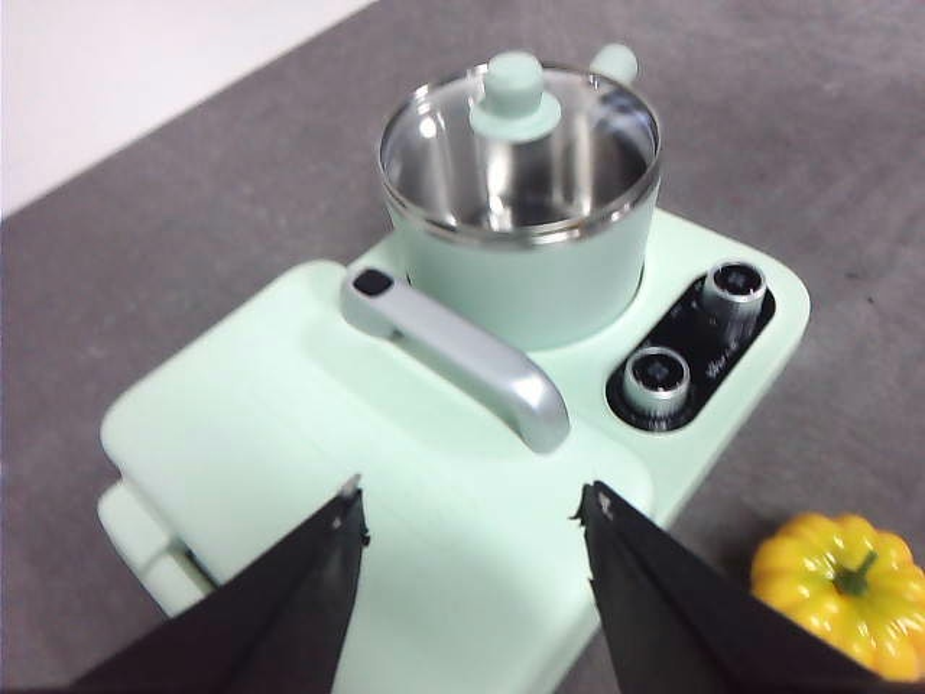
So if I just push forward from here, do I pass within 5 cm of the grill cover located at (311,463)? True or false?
False.
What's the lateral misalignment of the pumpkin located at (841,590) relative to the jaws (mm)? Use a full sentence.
Measured left/right from the fingertips, the pumpkin located at (841,590) sits 163 mm to the right.
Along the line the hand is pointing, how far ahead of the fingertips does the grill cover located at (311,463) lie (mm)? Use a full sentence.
To be level with the grill cover located at (311,463), the gripper must still advance 172 mm.
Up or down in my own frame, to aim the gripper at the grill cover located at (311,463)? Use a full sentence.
In gripper coordinates, pointing straight at the grill cover located at (311,463) requires the gripper to move down.
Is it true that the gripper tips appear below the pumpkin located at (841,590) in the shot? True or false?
False.
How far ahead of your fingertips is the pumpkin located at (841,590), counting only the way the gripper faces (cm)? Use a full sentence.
Along the tool axis, the pumpkin located at (841,590) sits beyond the tool tip by 13.2 cm.
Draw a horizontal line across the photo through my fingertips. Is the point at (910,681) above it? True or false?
False.
